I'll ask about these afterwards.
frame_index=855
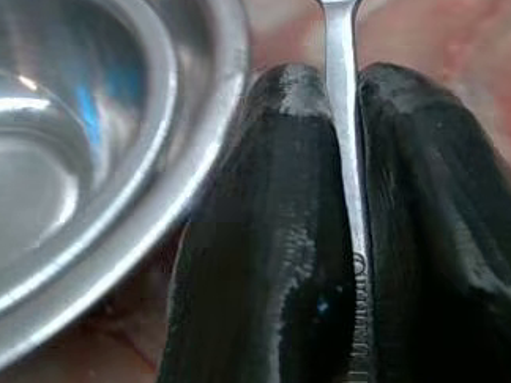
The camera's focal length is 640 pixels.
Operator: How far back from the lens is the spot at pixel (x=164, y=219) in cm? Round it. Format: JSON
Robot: {"value_cm": 11}
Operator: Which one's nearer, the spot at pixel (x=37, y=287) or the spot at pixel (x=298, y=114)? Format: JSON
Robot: {"value": "spot at pixel (x=298, y=114)"}
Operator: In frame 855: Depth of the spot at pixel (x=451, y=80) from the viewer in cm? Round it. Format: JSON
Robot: {"value_cm": 18}
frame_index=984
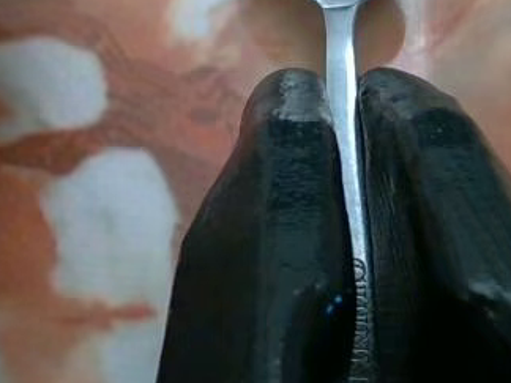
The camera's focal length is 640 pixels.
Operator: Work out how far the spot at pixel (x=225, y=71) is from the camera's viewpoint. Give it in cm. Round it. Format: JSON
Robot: {"value_cm": 11}
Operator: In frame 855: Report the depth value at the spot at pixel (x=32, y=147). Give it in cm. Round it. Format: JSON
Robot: {"value_cm": 16}
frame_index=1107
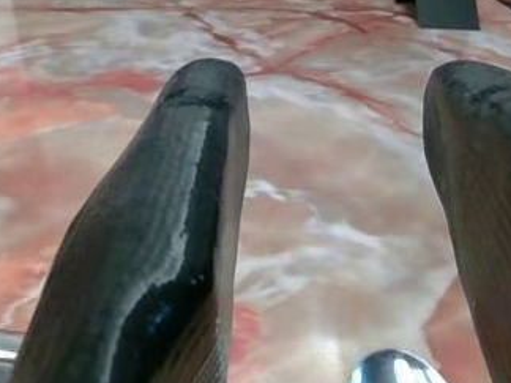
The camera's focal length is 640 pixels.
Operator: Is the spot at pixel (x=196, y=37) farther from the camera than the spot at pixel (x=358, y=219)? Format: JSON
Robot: {"value": true}
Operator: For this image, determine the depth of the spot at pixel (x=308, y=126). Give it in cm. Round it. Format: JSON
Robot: {"value_cm": 40}
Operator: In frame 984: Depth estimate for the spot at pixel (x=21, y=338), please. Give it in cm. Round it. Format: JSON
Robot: {"value_cm": 9}
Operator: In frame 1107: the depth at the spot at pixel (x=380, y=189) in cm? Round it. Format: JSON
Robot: {"value_cm": 34}
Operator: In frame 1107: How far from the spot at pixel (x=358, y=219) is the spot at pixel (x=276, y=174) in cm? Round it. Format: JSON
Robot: {"value_cm": 6}
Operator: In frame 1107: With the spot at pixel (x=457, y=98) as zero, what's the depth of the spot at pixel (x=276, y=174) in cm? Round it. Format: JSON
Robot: {"value_cm": 26}
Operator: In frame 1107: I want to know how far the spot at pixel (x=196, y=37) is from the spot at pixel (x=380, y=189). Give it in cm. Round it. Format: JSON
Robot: {"value_cm": 29}
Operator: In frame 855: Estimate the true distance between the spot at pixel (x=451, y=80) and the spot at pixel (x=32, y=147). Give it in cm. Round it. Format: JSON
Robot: {"value_cm": 12}
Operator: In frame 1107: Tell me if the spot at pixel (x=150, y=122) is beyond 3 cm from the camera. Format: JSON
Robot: {"value": true}
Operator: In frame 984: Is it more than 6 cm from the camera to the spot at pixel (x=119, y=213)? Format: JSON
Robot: {"value": true}
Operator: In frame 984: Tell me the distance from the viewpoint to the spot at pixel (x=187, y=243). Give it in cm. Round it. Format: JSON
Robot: {"value_cm": 7}
